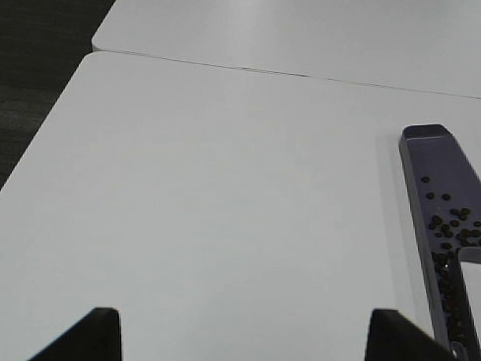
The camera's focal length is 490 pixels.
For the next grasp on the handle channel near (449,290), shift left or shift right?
right
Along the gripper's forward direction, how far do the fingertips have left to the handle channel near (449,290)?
~27cm
